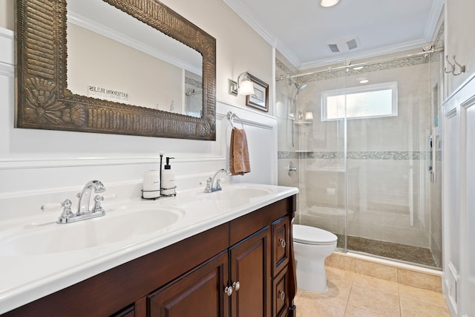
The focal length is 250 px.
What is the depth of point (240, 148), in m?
1.83
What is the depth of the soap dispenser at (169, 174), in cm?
126.1
